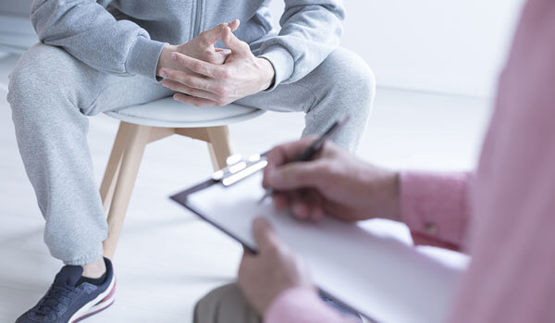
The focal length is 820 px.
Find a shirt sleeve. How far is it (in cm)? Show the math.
Pixel: (436, 207)
Edge pixels: (421, 172), (453, 249)
Span in pixels = sqrt((453 - 421)^2 + (249 - 172)^2) = 83 px
True span ≈ 8.8 cm
Depth = focal length * true span / span in pixels = 820 * 8.8 / 83 = 86.9 cm
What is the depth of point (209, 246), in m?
1.632
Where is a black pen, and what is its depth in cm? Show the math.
Pixel: (313, 149)
Edge pixels: (258, 203), (348, 116)
Span in pixels = sqrt((348 - 258)^2 + (203 - 116)^2) = 125 px
True span ≈ 13.5 cm
Depth = focal length * true span / span in pixels = 820 * 13.5 / 125 = 88.6 cm
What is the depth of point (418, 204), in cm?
86.1
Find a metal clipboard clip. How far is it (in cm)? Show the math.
Pixel: (240, 168)
Edge pixels: (212, 179), (265, 158)
Span in pixels = sqrt((265 - 212)^2 + (179 - 158)^2) = 57 px
True span ≈ 6.7 cm
Depth = focal length * true span / span in pixels = 820 * 6.7 / 57 = 96.4 cm
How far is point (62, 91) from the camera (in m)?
1.270
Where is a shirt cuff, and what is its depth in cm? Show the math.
Pixel: (279, 63)
Edge pixels: (276, 45), (283, 80)
Span in pixels = sqrt((283 - 276)^2 + (80 - 45)^2) = 36 px
True span ≈ 6.0 cm
Depth = focal length * true span / span in pixels = 820 * 6.0 / 36 = 136.7 cm
